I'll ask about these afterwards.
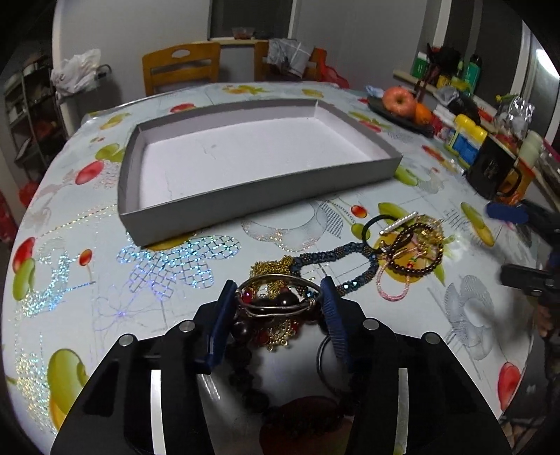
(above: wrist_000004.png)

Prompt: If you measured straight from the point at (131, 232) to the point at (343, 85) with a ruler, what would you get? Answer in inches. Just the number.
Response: 50.2

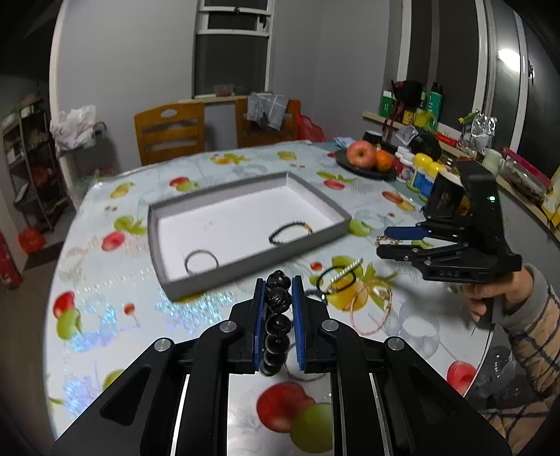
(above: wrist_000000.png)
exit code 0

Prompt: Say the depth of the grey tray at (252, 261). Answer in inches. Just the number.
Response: 10.2

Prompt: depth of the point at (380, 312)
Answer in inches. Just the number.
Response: 9.3

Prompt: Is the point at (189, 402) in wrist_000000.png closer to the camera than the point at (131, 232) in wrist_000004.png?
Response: yes

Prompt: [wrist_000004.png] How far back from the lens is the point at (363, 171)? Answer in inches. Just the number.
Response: 7.9

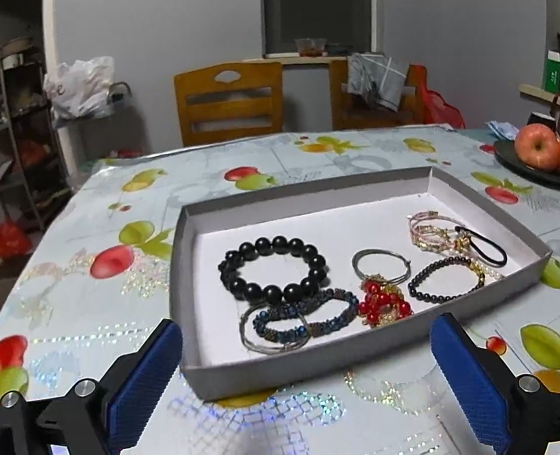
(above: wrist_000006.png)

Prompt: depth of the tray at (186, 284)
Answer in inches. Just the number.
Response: 9.2

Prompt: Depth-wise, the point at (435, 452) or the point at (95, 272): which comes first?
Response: point at (435, 452)

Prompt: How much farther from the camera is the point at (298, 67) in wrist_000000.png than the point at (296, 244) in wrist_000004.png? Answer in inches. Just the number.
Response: 41.1

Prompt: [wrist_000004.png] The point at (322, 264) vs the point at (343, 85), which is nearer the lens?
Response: point at (322, 264)

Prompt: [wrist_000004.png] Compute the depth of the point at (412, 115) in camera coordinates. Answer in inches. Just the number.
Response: 15.4

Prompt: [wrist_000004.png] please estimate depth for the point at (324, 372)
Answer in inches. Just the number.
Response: 4.2

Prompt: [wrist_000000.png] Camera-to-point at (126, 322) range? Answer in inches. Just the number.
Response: 7.6

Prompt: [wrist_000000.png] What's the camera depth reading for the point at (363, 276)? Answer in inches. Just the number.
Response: 11.2

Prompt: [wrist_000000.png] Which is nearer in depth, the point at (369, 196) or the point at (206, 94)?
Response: point at (369, 196)

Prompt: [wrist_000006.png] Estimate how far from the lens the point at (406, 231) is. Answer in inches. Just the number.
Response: 11.5

